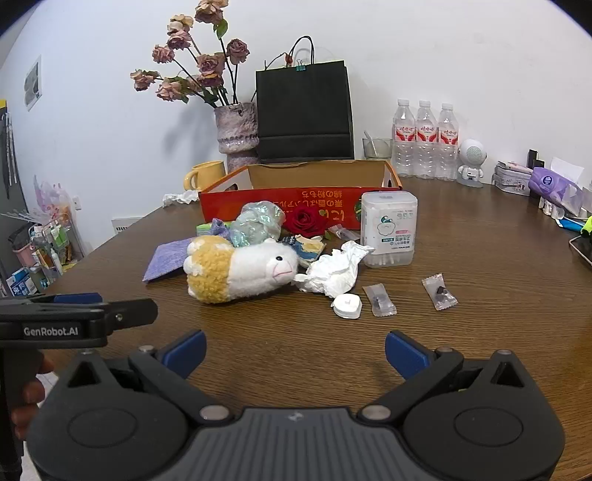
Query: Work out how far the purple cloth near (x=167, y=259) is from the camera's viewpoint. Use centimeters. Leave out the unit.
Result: 35.2
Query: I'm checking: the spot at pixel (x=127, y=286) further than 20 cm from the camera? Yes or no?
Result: yes
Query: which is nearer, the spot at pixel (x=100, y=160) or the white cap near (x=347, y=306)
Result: white cap near (x=347, y=306)
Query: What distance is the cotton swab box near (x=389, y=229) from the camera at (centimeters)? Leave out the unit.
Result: 30.0
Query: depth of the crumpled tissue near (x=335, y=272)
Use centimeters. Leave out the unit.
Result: 27.5
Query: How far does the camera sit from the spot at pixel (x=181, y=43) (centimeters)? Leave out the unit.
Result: 47.4
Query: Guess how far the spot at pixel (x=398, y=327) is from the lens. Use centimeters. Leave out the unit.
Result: 23.6
